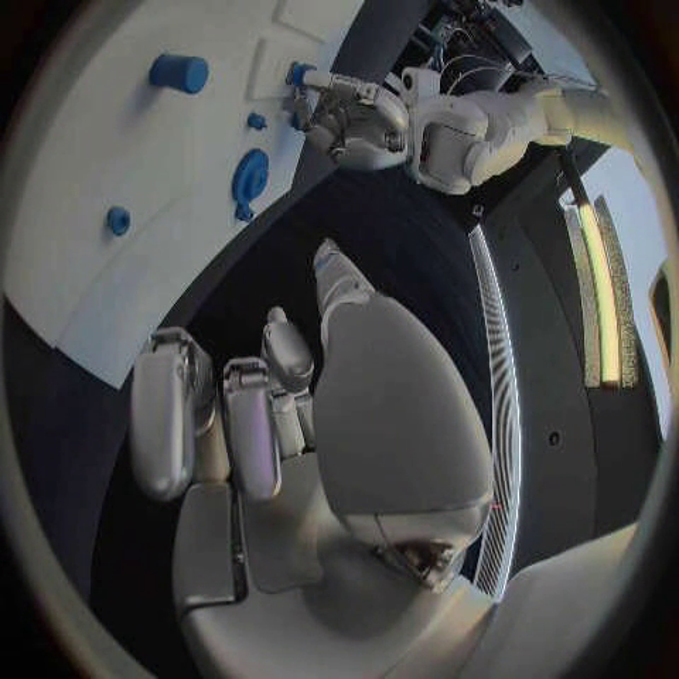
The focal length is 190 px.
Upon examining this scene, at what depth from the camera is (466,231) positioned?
1.882 metres

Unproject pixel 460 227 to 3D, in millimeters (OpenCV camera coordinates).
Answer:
(1484, -1048, 1811)

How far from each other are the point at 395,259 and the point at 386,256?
63 mm

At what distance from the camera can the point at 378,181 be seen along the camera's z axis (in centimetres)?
129.0

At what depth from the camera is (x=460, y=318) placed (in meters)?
1.171

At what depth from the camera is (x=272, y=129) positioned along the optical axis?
17.8 cm

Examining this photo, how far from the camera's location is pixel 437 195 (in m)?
1.796

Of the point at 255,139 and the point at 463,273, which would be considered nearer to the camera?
the point at 255,139

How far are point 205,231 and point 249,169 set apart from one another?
78 mm

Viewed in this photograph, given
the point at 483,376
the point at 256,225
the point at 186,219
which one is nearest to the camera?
the point at 186,219

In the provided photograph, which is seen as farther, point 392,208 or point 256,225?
point 392,208

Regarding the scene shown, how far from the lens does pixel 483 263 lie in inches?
60.61

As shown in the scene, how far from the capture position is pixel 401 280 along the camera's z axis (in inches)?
39.68

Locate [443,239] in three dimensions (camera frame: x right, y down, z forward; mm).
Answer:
(967, -699, 1445)

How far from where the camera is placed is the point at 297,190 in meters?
0.396

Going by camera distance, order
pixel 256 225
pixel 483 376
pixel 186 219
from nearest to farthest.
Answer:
1. pixel 186 219
2. pixel 256 225
3. pixel 483 376

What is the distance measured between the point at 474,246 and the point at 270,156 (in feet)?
7.700

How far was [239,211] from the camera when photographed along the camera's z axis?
217 mm

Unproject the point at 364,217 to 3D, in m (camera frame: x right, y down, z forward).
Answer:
(0.179, -0.584, 1.054)

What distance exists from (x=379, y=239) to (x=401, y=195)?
65.5 centimetres

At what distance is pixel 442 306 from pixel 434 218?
88.1 cm

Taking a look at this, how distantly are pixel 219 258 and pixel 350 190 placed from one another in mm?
1106

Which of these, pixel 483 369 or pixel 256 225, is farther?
pixel 483 369
